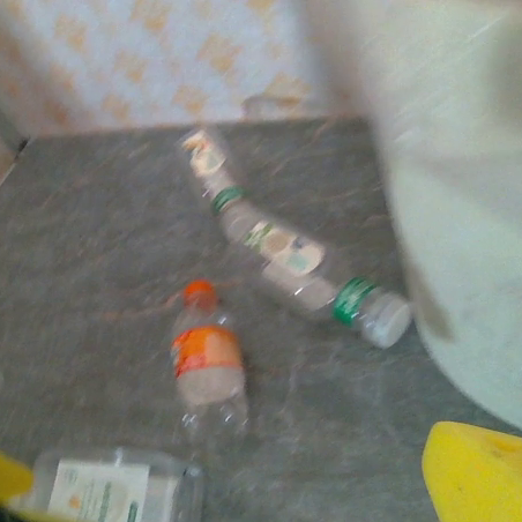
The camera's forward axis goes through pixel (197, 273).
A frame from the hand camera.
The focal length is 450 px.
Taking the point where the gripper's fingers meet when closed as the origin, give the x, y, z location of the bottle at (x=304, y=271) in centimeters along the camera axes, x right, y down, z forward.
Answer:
(8.7, -3.6, 27.7)
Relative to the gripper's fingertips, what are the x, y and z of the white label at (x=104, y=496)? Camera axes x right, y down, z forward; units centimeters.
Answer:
(-7.0, 13.2, 24.4)
